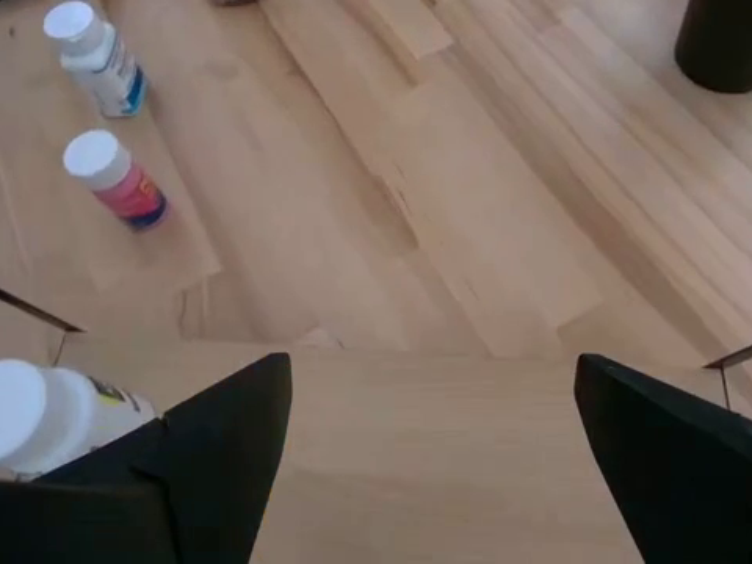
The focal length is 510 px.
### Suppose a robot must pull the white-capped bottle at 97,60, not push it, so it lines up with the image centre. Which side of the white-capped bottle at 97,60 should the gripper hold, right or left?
right

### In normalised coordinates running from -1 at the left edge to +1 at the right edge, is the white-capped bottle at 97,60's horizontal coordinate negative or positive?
negative

